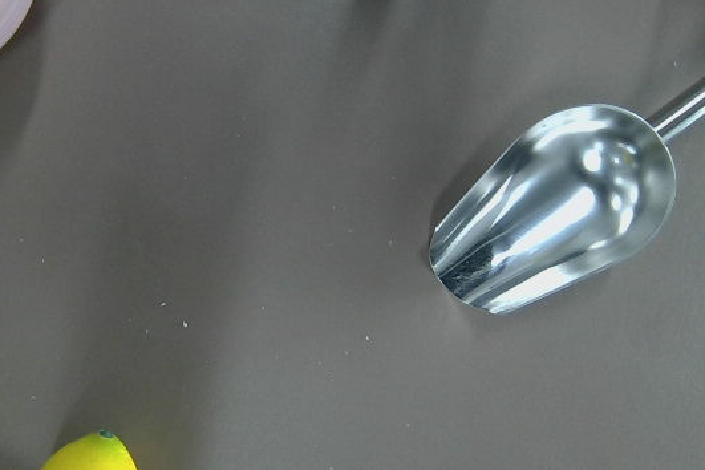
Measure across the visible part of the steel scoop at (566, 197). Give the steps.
Real size ≈ 15.2 cm
Opposite edges: (432, 265), (668, 147)
Size in the image = sqrt((668 - 432)^2 + (265 - 147)^2) = 264 px
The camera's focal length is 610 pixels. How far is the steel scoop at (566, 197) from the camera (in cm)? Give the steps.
Depth = focal length * real size / size in the image = 610 * 15.2 / 264 = 35.1 cm
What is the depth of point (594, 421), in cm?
39.7
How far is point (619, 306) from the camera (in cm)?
40.0
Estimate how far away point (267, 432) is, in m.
0.394
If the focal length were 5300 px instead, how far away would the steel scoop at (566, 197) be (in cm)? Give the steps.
Depth = focal length * real size / size in the image = 5300 * 15.2 / 264 = 305.2 cm
